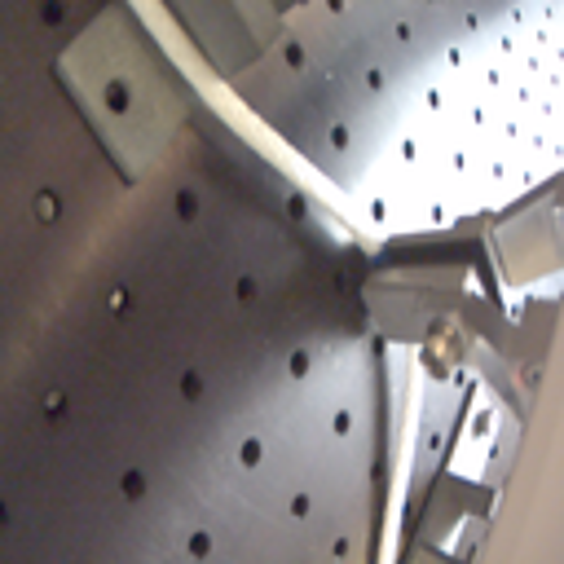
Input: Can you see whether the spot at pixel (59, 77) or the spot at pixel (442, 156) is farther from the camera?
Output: the spot at pixel (442, 156)
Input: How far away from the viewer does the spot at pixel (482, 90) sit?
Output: 19.4cm
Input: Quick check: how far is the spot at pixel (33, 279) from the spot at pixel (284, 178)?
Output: 7.1cm
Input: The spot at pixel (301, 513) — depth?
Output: 14.1cm
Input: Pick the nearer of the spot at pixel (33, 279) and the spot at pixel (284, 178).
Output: the spot at pixel (33, 279)
